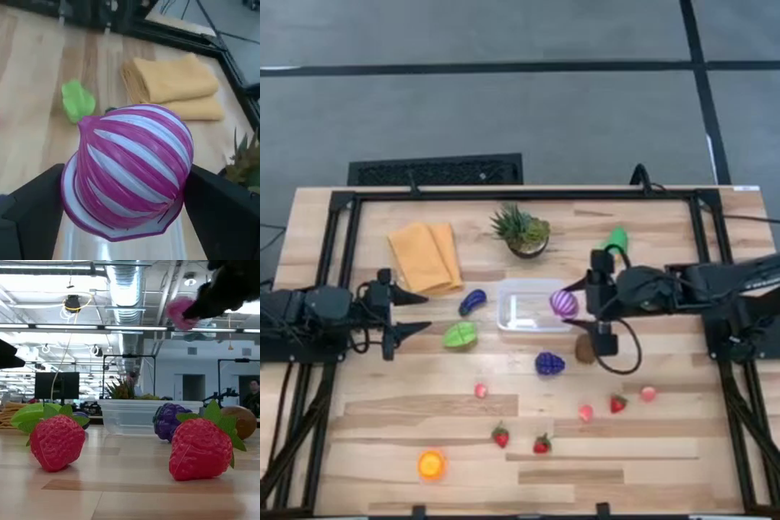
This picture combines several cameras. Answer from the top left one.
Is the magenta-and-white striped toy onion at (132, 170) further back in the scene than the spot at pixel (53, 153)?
No
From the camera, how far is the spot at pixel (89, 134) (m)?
The camera is 0.086 m from the spot at pixel (89, 134).
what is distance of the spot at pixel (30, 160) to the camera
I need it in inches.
It's roughly 11.7 in from the lens.
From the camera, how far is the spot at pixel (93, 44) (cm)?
That's 51.3 cm.
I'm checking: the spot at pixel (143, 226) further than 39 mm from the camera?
Yes
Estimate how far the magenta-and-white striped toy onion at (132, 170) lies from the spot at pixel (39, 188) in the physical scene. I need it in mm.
It comes to 31 mm.
